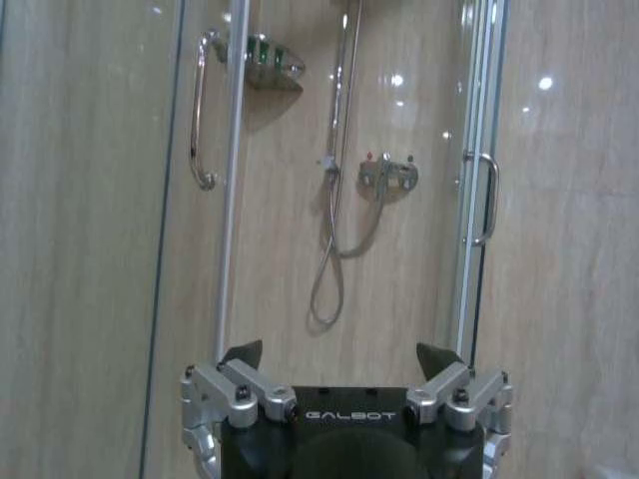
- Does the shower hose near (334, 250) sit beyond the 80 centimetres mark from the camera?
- Yes.
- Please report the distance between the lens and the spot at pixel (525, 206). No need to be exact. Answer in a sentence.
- It's 106 centimetres away.
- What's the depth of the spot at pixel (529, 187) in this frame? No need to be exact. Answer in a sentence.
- I'd estimate 106 centimetres.
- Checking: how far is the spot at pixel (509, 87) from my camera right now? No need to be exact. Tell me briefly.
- About 107 centimetres.
